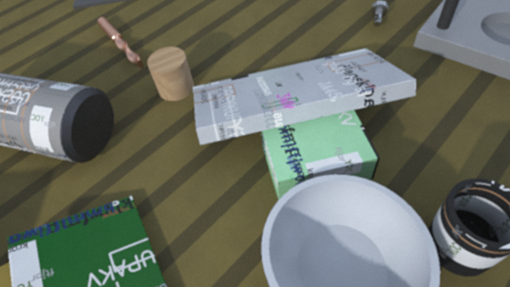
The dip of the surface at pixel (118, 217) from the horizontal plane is 16°.
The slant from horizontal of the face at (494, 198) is 89°.
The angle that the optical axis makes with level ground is 54°.
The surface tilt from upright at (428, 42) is 0°.
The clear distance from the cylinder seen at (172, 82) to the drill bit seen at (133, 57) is 2.9 cm.
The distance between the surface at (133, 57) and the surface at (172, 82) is 6.9 cm.
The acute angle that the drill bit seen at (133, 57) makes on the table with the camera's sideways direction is 52°.
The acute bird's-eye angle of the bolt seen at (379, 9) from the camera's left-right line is 73°.
